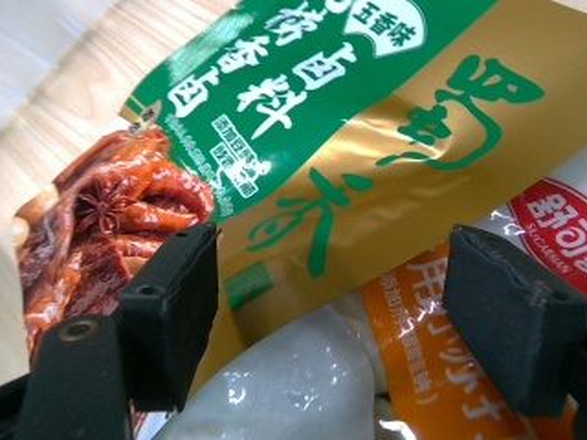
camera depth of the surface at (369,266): 0.116 m.
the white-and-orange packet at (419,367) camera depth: 0.103 m.
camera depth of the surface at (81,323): 0.067 m.
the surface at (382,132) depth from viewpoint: 0.130 m.
